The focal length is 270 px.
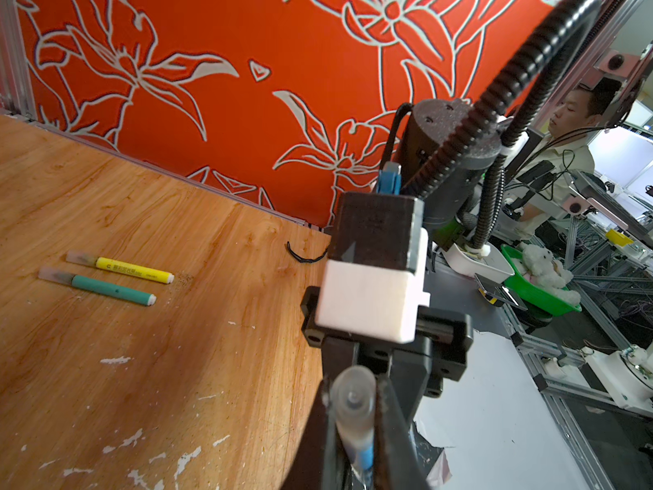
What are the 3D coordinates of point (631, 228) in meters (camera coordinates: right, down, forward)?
(0.559, -0.028, 0.454)

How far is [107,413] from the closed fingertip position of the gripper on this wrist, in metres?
0.36

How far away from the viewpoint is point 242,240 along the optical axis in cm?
58.1

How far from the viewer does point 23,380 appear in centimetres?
32.5

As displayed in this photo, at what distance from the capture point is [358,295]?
0.09 meters

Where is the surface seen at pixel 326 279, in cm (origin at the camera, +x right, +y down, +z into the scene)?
(0.0, 1.1, 9.3)

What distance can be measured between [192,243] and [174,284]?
0.297 ft

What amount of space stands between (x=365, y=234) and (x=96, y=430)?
1.260 ft

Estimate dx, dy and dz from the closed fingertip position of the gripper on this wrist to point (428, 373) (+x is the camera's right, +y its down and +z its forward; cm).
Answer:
(4.4, 1.2, 4.0)

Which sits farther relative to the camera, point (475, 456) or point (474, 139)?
point (475, 456)

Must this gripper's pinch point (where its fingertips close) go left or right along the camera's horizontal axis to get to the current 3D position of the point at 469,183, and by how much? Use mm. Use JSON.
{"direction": "right", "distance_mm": 79}

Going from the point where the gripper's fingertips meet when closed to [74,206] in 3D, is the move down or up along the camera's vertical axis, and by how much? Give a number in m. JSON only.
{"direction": "up", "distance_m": 0.108}

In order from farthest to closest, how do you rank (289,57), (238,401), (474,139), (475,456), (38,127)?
(38,127), (289,57), (475,456), (238,401), (474,139)

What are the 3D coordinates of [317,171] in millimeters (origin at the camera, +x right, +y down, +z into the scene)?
(-20, -177, 700)

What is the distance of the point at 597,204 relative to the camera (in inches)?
18.82

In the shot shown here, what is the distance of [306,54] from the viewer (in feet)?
1.79

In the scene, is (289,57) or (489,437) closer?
(489,437)

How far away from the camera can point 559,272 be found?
1180mm

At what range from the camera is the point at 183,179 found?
67.3 centimetres

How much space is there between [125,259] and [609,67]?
3.091 ft

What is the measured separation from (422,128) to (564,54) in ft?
0.22

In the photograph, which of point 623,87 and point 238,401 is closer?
point 238,401

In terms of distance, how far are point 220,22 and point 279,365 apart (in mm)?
586

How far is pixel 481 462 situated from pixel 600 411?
514mm

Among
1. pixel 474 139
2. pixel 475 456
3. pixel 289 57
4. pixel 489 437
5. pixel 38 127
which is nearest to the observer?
pixel 474 139

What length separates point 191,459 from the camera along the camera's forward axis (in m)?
0.33

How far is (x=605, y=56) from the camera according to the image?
48.6 cm
